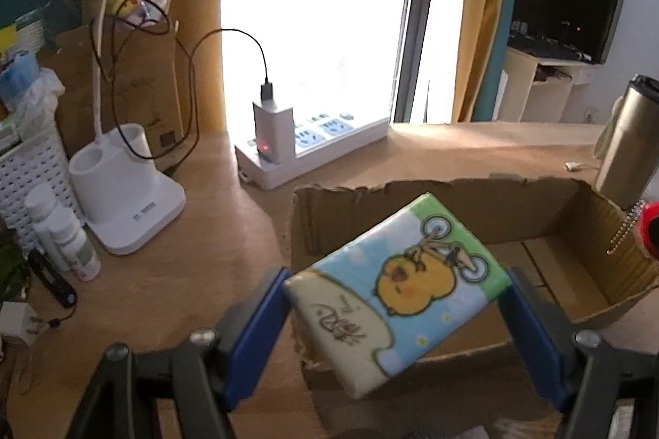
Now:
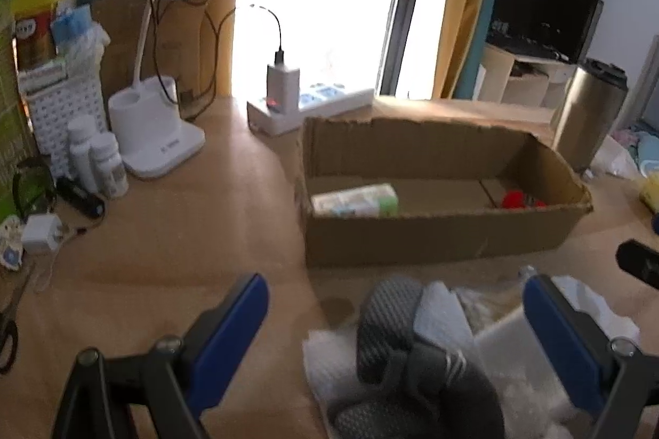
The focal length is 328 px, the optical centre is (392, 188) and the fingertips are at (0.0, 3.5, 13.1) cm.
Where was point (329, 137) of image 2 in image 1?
[332, 210]
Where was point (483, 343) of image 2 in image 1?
out of view
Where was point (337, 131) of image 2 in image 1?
[342, 202]
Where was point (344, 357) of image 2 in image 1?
out of view
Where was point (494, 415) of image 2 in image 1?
out of view
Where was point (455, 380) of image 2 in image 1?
out of view
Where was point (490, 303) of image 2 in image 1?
[535, 436]
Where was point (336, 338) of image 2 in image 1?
out of view
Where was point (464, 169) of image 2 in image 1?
[503, 230]
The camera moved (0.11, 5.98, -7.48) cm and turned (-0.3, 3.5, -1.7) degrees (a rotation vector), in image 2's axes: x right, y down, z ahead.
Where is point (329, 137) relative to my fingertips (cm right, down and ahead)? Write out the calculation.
Same point in image 1: (332, 210)
Lens distortion: small
Corrected for the turn = (332, 210) rotated by (0.3, -3.5, 1.7) degrees = (310, 206)
Disparity in y = 206 - 137 = 69 px
Pixels from centre = 206 - 188 = 18 px
Depth = (focal length * move down - pixels from centre * move ahead) / disparity = (328 * 5.98 - 18 * (-7.48)) / 69 = (1961.44 - (-134.64)) / 69 = 2096.08 / 69 = 30.4 cm
Right of the camera = (x - centre x) * depth / focal length = (329 - 392) * 30.4 / 328 = -5.8 cm
Down from the camera = (y - centre y) * depth / focal length = (137 - 188) * 30.4 / 328 = -4.7 cm
From the fingertips = (right, down, depth) - fingertips = (-5.8, -4.7, 30.4) - (0.0, 3.5, 13.1) = (-5.8, -8.2, 17.3) cm
Would closing now pinch that exact spot? no
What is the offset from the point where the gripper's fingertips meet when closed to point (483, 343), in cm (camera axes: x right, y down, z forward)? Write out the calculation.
Same point in image 1: out of view, so can't triangulate
Depth: about 17.1 cm
Right of the camera: about 5.3 cm
Down from the camera: about 9.1 cm
From the fingertips = (right, down, depth) - fingertips = (5.3, 9.1, 17.1) - (0.0, 3.5, 13.1) = (5.3, 5.6, 4.0) cm
Would closing now pinch that exact spot? no
